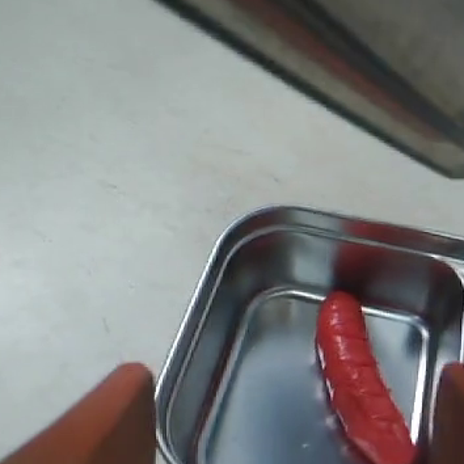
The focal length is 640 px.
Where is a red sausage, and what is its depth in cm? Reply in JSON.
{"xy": [374, 424], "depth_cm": 31.1}
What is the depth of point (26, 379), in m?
0.34
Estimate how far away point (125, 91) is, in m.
0.47
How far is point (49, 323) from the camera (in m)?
0.36
